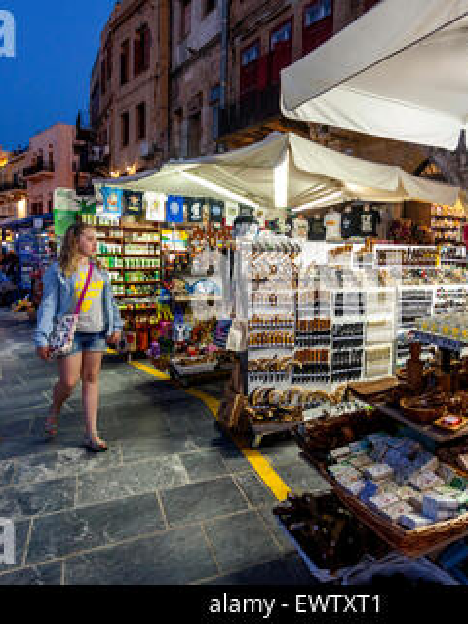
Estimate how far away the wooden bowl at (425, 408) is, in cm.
256.4
